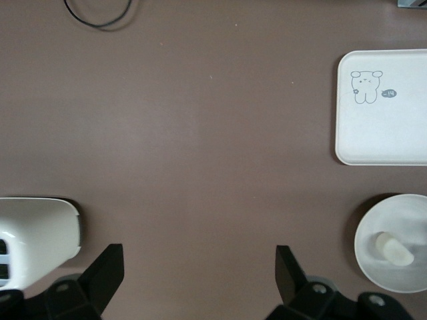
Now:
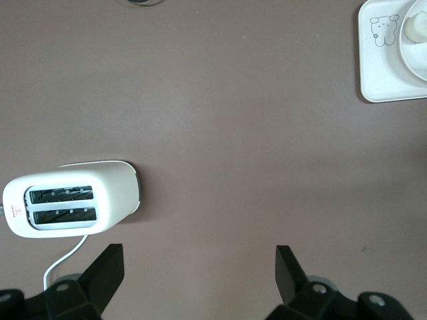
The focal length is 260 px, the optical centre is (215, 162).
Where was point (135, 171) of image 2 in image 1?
[77, 213]
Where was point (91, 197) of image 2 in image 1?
[4, 252]
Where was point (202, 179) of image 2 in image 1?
[151, 228]
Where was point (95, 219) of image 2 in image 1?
[7, 277]
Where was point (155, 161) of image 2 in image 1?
[102, 202]
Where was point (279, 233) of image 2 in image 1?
[232, 296]
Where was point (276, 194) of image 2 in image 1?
[232, 253]
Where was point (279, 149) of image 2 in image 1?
[239, 204]
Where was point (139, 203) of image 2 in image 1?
[80, 248]
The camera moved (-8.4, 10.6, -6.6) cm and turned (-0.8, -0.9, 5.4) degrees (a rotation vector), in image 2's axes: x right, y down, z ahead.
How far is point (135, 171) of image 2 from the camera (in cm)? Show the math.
Match in image 1: (77, 213)
Lens distortion: small
Corrected for the turn = (77, 213) rotated by (0.8, 0.9, -5.4) degrees = (88, 221)
Parallax in y = 221 - 171 = 50 px
Pixels from centre = 221 - 162 = 59 px
Depth = (focal length * move down - pixels from centre * move ahead) / parallax = (260 * 10.6 - 59 * (-6.6)) / 50 = (2756 - (-389.4)) / 50 = 3145.4 / 50 = 62.9 cm
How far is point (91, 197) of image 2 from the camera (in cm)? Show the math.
Match in image 1: (4, 252)
Lens distortion: small
Corrected for the turn = (4, 252) rotated by (0.8, 0.9, -5.4) degrees = (21, 266)
Parallax in x = 21 - 91 = -70 px
Pixels from centre = 21 - 215 = -194 px
Depth = (focal length * move right - pixels from centre * move ahead) / parallax = (260 * (-8.4) - (-194) * (-6.6)) / (-70) = (-2184 - 1280.4) / (-70) = -3464.4 / (-70) = 49.5 cm
